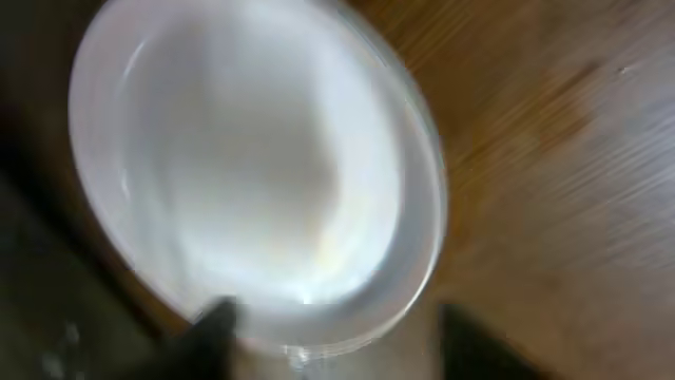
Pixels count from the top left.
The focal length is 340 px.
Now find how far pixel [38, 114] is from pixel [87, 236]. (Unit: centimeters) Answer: 9.0 centimeters
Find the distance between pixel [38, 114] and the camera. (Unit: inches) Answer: 8.8 inches
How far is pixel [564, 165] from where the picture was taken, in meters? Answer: 0.142 meters
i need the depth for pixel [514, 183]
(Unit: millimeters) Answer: 151 millimeters
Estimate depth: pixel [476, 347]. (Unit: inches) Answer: 2.6 inches
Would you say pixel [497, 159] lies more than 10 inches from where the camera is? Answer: No
